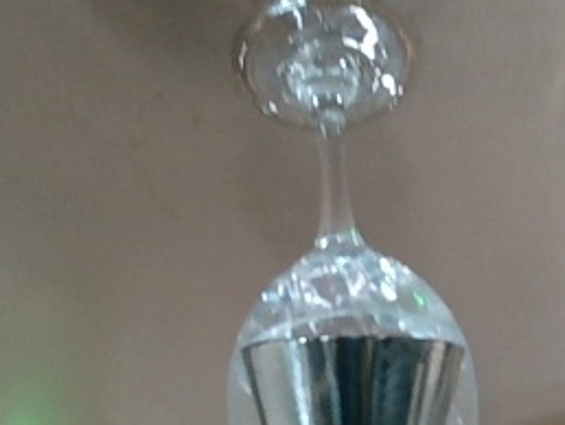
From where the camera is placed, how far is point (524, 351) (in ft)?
1.804

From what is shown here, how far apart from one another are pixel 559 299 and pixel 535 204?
0.334ft

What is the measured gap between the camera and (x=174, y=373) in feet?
1.833

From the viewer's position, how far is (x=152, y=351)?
1.746 ft

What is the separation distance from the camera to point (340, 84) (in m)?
0.348

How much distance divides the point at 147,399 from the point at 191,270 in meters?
0.167

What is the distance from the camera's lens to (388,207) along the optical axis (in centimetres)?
41.9

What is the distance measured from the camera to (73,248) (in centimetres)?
44.1

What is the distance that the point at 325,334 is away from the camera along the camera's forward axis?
0.138 meters

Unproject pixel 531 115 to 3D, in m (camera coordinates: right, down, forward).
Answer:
(0.108, -0.042, 0.368)

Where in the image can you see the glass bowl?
(353, 312)

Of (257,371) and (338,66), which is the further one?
(338,66)

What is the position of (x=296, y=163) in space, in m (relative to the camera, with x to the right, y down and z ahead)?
(0.007, -0.021, 0.392)

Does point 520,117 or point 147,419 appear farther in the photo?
point 147,419

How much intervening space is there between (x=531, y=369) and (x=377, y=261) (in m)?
0.445

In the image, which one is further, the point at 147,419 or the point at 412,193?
the point at 147,419

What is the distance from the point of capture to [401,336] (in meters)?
0.138

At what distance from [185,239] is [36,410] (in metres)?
0.232
